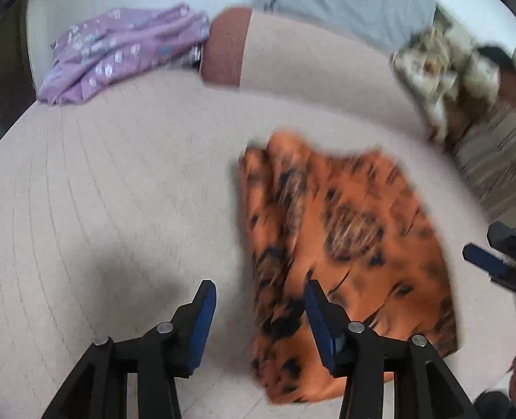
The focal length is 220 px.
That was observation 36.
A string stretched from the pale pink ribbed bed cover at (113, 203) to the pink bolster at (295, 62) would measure 48.4 centimetres.
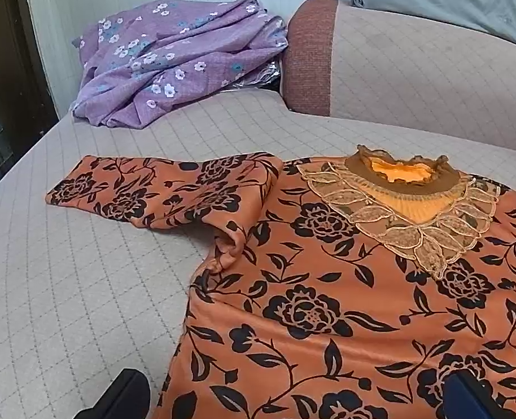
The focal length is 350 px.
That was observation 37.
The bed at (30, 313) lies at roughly 29.9 centimetres from the camera.
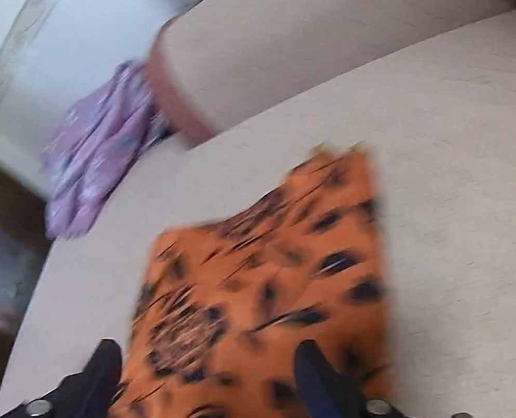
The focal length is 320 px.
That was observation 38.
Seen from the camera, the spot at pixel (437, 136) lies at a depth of 26.4 centimetres.
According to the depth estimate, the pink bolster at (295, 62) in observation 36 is 44.3 centimetres from the camera.
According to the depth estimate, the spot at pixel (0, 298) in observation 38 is 81.0 centimetres from the camera.
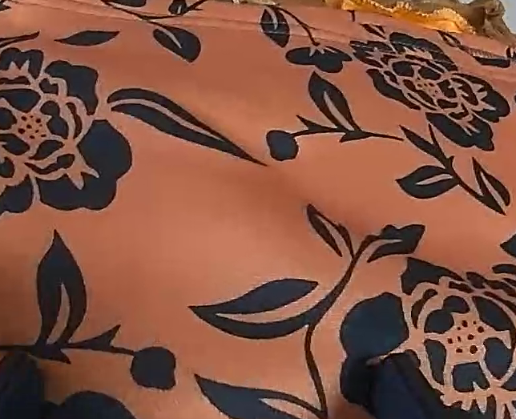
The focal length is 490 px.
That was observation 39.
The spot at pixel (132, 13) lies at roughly 19.2 centimetres from the camera.
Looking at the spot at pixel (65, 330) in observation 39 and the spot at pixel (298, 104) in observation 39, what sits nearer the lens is the spot at pixel (65, 330) in observation 39.
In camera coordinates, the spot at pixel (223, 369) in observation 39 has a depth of 11.8 centimetres.
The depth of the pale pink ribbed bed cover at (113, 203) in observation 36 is 19.1 centimetres.
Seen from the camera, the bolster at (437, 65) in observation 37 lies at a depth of 53.7 centimetres.
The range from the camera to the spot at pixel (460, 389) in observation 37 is 8.2 centimetres.
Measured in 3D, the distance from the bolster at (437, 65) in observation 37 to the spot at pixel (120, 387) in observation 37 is 65.8 centimetres.
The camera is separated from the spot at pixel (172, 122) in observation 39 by 15.8 centimetres.
